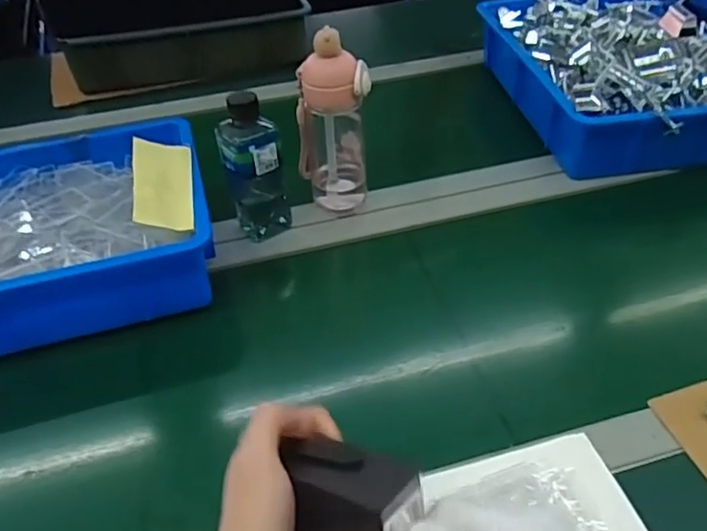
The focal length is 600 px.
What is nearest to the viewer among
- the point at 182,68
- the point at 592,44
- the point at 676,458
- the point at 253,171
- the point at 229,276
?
the point at 676,458

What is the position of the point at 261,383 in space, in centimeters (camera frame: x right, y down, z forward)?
(-12.6, 16.1, 81.5)

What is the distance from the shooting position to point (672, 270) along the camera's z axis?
1100 millimetres

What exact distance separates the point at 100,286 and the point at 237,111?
23.0cm

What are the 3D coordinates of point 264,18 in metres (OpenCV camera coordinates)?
(-0.164, -0.454, 1.097)

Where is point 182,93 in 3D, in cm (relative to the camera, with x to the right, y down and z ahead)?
(-32.0, -32.3, 111.7)

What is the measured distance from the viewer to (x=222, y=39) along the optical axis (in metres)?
1.086

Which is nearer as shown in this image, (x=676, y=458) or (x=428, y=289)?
(x=676, y=458)

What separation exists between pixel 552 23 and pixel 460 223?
37.9cm

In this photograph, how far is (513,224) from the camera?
0.860 meters

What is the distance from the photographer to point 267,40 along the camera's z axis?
3.879 ft

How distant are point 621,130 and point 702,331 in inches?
25.32

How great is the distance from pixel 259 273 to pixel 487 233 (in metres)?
0.335

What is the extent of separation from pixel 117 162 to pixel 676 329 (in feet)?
3.389

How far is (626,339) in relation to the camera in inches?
42.47

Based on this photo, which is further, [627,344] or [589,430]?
[627,344]

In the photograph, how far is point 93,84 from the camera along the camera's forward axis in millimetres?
1021

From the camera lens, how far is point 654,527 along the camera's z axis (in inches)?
17.00

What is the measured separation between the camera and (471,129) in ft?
3.482

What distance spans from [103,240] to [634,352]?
3.042 ft

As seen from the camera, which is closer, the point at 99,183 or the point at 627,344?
the point at 99,183

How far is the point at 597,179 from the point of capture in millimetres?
777

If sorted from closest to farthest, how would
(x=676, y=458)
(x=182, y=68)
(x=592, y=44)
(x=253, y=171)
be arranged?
(x=676, y=458)
(x=253, y=171)
(x=592, y=44)
(x=182, y=68)
